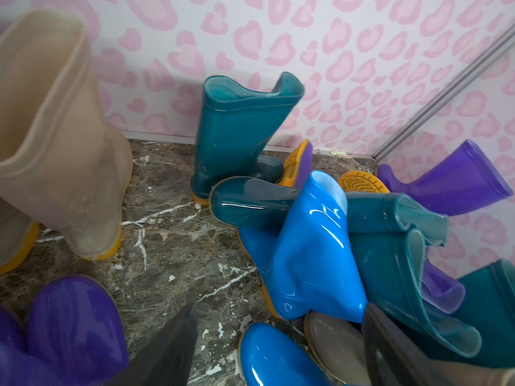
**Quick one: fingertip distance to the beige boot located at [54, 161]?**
19.7 centimetres

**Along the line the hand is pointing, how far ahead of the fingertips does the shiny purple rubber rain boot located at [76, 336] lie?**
9.5 centimetres

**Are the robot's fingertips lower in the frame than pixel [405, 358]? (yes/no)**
no

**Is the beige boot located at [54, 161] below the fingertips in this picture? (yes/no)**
no

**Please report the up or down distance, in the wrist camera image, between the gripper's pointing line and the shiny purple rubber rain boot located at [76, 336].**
17.3 centimetres down

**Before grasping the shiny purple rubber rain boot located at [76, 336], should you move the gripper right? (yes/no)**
no

